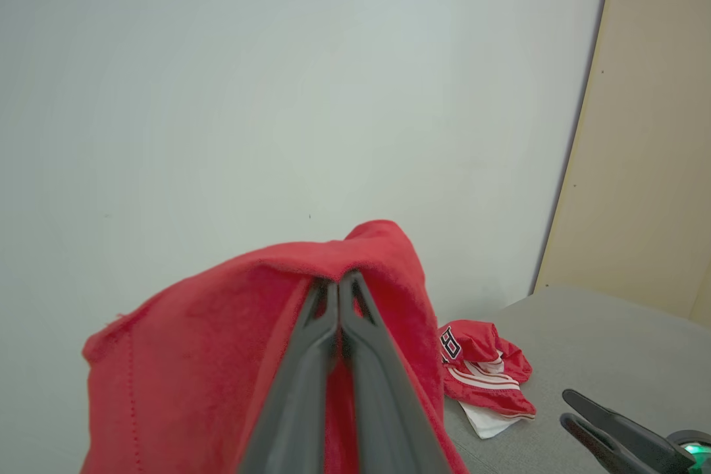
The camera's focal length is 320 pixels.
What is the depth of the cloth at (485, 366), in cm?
51.1
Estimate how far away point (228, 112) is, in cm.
53.1
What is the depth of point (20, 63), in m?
0.364
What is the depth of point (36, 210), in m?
0.412
